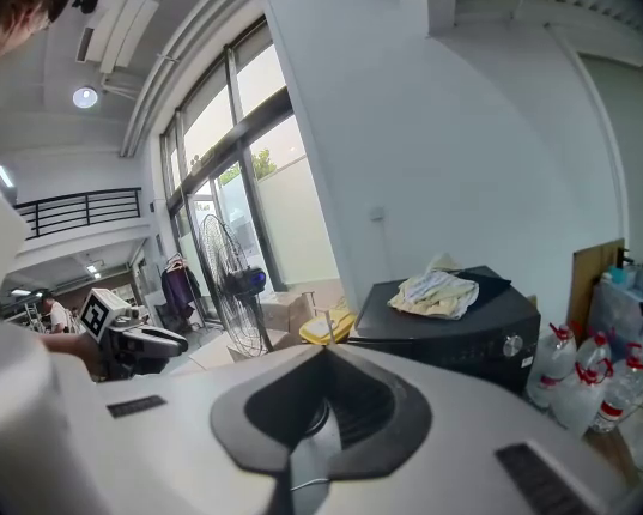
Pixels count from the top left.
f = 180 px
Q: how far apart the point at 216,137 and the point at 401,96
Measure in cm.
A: Around 247.5 centimetres, point to point.
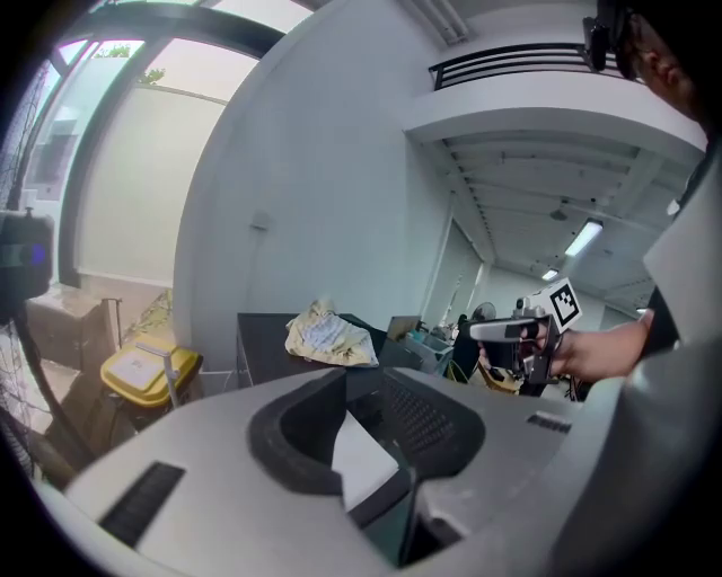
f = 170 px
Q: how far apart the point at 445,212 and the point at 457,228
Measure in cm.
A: Around 103.2 centimetres, point to point.
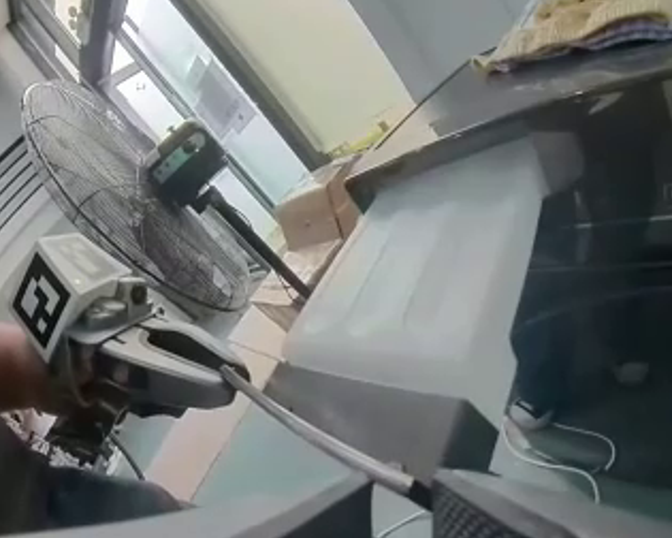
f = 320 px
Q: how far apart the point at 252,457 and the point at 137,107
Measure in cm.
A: Around 302.9 centimetres, point to point.
